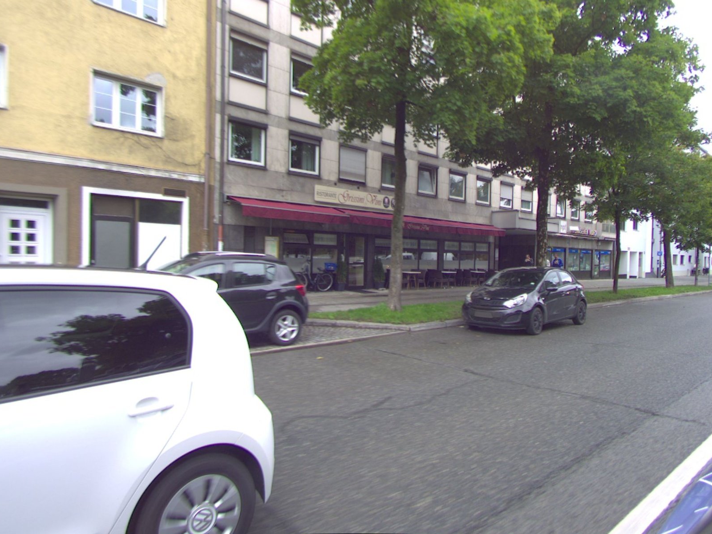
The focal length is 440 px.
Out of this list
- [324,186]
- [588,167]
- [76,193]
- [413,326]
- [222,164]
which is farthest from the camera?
[588,167]

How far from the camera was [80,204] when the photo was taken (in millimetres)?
11507

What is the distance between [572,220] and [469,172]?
12.4 meters

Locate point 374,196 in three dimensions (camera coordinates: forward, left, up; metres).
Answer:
(18.19, -0.78, 2.79)

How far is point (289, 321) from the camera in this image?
8008 millimetres

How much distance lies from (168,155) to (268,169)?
3.25 meters

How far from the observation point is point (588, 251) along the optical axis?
107 ft

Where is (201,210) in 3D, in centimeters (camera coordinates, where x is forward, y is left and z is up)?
(1355, 474, 165)

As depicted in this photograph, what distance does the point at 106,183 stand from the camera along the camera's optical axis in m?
11.9

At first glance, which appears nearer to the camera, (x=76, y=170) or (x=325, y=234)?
(x=76, y=170)

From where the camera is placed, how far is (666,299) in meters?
19.8

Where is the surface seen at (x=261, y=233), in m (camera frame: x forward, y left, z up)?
(14.95, 3.18, 1.08)

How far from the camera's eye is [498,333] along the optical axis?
9.52 metres

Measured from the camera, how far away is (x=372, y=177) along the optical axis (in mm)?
18163

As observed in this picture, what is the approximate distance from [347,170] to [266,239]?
444 centimetres

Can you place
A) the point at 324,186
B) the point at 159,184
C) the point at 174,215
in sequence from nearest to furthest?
1. the point at 159,184
2. the point at 174,215
3. the point at 324,186

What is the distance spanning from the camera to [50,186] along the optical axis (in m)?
11.1

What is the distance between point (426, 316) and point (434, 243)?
35.4ft

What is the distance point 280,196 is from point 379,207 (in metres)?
4.69

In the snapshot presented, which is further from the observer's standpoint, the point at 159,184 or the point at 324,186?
the point at 324,186

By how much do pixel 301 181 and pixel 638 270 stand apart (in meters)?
37.1

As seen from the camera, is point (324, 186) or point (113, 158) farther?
point (324, 186)

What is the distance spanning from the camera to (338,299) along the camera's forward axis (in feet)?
45.3
